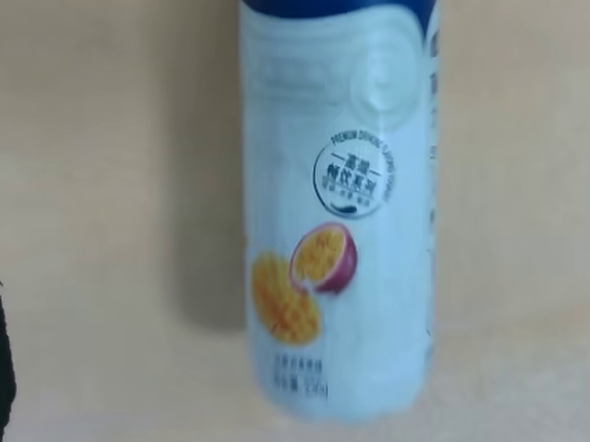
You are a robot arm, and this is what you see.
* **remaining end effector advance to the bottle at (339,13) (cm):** 7.4
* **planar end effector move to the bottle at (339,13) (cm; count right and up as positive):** -0.1, 2.4
